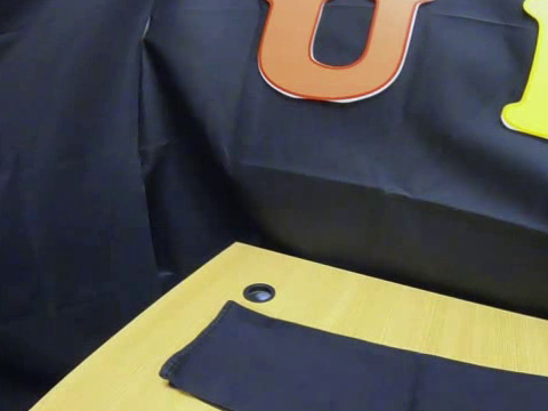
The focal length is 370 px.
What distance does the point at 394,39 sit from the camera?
20.57 inches

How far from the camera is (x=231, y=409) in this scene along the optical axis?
334 mm

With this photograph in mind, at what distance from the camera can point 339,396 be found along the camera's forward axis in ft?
1.15

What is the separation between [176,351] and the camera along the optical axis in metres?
0.43

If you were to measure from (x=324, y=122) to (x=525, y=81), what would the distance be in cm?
33.5

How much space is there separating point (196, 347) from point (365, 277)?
35.2cm

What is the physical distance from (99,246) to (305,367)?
58.8 centimetres

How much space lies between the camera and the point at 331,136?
0.61m

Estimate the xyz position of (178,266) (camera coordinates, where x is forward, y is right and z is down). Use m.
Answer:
(0.865, -0.238, 0.156)

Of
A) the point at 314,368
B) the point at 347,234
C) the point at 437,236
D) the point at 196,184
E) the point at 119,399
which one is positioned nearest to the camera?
the point at 119,399

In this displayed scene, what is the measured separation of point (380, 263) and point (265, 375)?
341 mm

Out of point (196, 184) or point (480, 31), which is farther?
point (196, 184)

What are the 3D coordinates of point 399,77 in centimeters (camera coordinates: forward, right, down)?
(53.5, 18.1, -24.3)

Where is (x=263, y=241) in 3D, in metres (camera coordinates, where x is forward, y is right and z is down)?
(0.761, -0.023, 0.084)

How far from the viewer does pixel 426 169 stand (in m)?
0.55

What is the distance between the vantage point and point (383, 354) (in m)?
0.42

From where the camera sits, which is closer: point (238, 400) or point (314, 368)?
point (238, 400)

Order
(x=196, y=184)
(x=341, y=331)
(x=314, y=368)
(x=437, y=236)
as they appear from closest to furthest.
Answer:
(x=314, y=368) → (x=341, y=331) → (x=437, y=236) → (x=196, y=184)

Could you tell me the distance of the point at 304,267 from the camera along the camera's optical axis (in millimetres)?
680

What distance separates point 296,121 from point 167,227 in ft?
1.34

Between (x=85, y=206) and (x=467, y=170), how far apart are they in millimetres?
750

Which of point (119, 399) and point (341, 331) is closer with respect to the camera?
point (119, 399)

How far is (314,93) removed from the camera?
60.6cm
